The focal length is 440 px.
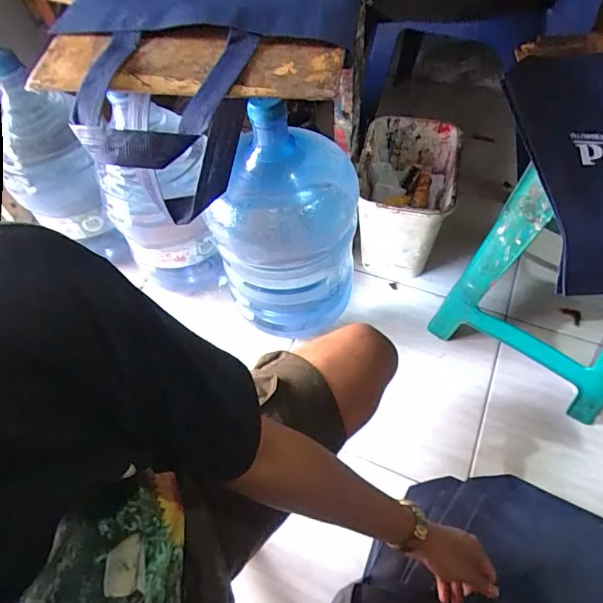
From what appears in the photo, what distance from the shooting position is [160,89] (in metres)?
0.384

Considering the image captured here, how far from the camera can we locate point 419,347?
36.66 inches

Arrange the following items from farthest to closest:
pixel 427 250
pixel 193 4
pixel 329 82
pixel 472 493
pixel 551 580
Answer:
pixel 427 250 > pixel 472 493 > pixel 551 580 > pixel 193 4 > pixel 329 82

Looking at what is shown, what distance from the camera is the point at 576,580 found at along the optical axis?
597mm

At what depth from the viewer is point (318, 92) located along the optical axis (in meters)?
0.363

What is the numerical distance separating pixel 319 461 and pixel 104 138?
1.196ft

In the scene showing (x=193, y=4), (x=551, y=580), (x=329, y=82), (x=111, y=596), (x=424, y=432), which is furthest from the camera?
(x=424, y=432)

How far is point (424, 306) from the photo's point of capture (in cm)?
98.7

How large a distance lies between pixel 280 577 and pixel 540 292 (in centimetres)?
77.0

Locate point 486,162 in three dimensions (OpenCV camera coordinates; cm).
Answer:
(57.9, -43.6, 137.8)

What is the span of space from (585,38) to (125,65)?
2.184 feet

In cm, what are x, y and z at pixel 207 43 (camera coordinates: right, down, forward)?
(-8.7, -24.0, 40.9)

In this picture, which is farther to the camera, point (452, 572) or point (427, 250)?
point (427, 250)

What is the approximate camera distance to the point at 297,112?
0.949 metres

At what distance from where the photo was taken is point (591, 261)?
1.481 ft

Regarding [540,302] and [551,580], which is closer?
[551,580]

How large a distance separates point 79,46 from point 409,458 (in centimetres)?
77.0

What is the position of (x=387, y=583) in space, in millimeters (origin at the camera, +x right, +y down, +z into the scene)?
(125, 410, 643)

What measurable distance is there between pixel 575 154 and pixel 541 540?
533mm

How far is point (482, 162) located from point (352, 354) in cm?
104.0

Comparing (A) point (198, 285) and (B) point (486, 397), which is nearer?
(B) point (486, 397)

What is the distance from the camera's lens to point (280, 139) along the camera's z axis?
647 millimetres

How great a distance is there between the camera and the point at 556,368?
78.3cm
